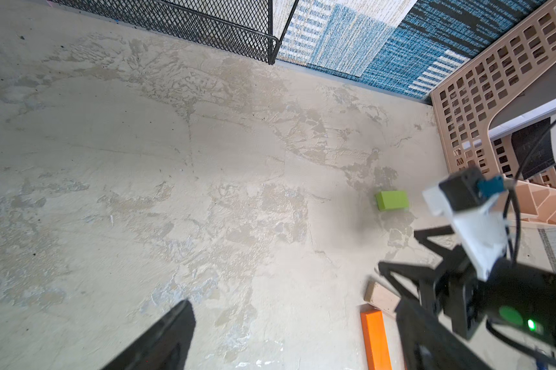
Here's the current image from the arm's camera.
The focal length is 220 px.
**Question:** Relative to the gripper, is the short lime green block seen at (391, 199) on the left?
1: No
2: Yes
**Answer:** 1: No

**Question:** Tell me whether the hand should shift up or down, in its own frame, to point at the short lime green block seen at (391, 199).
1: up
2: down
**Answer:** 2: down

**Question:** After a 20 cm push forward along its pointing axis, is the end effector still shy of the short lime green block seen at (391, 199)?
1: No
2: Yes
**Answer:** 2: Yes

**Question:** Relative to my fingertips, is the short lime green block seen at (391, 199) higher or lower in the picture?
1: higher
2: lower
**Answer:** 1: higher

